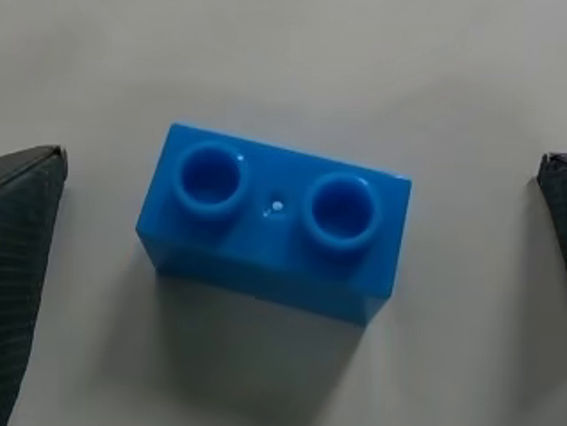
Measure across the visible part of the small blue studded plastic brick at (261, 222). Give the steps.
True size ≈ 3.1 cm
Opposite edges: (146, 194), (398, 257)
Size in the image = √((398 − 146)² + (257 − 194)²) = 260 px
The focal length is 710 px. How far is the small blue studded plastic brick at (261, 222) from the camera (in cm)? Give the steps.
Depth = focal length × true size ÷ size in the image = 710 × 3.1 ÷ 260 = 8.5 cm
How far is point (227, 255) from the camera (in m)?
0.082
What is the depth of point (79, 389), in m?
0.091
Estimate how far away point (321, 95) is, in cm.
10.8
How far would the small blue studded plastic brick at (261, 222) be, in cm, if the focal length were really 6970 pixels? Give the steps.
Depth = focal length × true size ÷ size in the image = 6970 × 3.1 ÷ 260 = 83.1 cm
